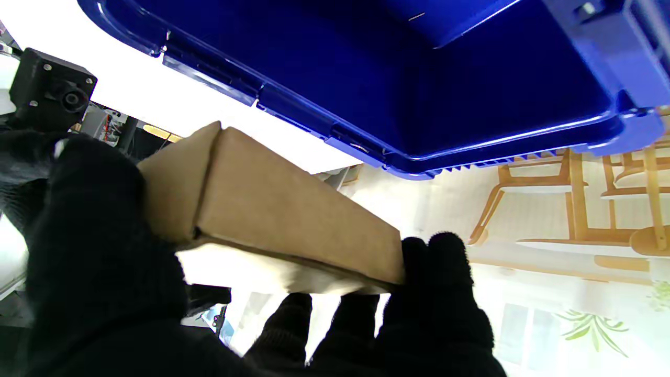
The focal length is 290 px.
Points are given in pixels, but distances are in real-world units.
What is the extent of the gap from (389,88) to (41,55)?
274mm

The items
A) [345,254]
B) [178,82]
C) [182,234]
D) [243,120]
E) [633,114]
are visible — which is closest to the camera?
[182,234]

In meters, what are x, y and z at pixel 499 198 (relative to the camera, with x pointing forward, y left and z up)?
(0.625, -0.373, 0.004)

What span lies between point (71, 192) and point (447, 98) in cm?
29.8

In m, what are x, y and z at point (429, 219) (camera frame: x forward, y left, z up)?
(0.703, -0.247, -0.047)

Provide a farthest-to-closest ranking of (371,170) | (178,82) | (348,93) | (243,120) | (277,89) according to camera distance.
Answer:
(371,170) > (243,120) > (178,82) > (348,93) > (277,89)

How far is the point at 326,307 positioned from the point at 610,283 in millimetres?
558

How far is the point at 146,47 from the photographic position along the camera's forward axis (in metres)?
0.193

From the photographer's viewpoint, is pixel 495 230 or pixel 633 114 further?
pixel 495 230

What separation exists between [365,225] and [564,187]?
0.613 meters

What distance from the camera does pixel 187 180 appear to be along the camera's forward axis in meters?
0.068

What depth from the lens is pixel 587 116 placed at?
6.91 inches

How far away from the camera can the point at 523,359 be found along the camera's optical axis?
0.449 meters

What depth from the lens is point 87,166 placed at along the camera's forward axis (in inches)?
2.62

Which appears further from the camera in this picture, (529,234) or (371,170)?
(371,170)

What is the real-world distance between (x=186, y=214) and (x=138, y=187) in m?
0.023

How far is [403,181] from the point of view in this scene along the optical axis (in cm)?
75.7

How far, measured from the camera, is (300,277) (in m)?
0.103

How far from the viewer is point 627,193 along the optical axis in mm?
471

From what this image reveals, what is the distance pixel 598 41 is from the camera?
110mm

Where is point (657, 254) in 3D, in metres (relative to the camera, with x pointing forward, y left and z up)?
(0.412, -0.486, -0.080)

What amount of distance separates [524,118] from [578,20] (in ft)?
0.389
